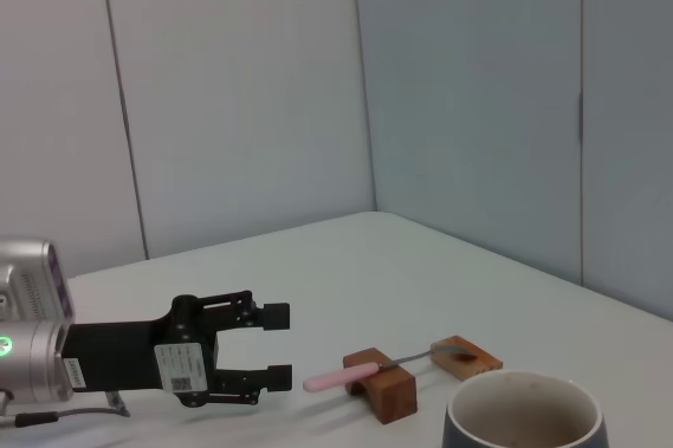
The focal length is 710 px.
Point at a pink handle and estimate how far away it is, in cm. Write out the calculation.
Position in the image: (322, 382)
Edge pixels: (303, 388), (379, 366)
Apparent size = √((379 − 303)² + (388 − 366)²) = 79 px
Physical size ≈ 5.8 cm
Depth = focal length × physical size ÷ apparent size = 710 × 5.8 ÷ 79 = 52.1 cm
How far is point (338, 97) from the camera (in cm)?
103.2
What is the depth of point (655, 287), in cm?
66.5
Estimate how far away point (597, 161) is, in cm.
69.0
